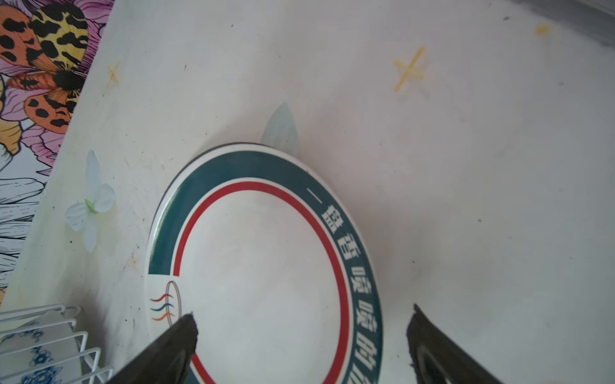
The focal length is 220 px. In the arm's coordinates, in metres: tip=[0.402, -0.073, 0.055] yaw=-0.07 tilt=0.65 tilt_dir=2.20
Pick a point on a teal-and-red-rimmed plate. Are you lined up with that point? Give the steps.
Teal-and-red-rimmed plate: pixel (257, 252)
Where the gripper would land if it went straight down: (324, 296)
Gap right in the picture ~ -0.053 m
Gap up in the picture ~ 0.017 m
Picture right, in the arm's axes = (cos(yaw), sin(yaw)) = (cos(-0.07), sin(-0.07)) = (0.998, -0.070)
Picture up, in the arm's axes = (-sin(yaw), cos(yaw)) = (0.070, 0.998)
Move = gap right * picture right + gap up * picture up = -0.053 * (0.998, -0.070) + 0.017 * (0.070, 0.998) = (-0.052, 0.021) m
New position = tip + move = (0.402, -0.073) + (-0.052, 0.021) = (0.350, -0.052) m
Length of the move = sqrt((-0.052)**2 + 0.021**2) = 0.056 m
Lined up (within 0.02 m)? 0.056 >= 0.02, so no
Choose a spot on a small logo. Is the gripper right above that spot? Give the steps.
Small logo: pixel (169, 299)
Where the gripper would land if it went straight down: (324, 296)
Gap right in the picture ~ -0.129 m
Gap up in the picture ~ -0.021 m
Picture right, in the arm's axes = (cos(yaw), sin(yaw)) = (cos(-0.07), sin(-0.07)) = (0.998, -0.070)
Picture up, in the arm's axes = (-sin(yaw), cos(yaw)) = (0.070, 0.998)
Move = gap right * picture right + gap up * picture up = -0.129 * (0.998, -0.070) + (-0.021) * (0.070, 0.998) = (-0.130, -0.012) m
New position = tip + move = (0.402, -0.073) + (-0.130, -0.012) = (0.272, -0.085) m
Length of the move = sqrt((-0.130)**2 + (-0.012)**2) = 0.131 m
Lined up (within 0.02 m)? 0.131 >= 0.02, so no
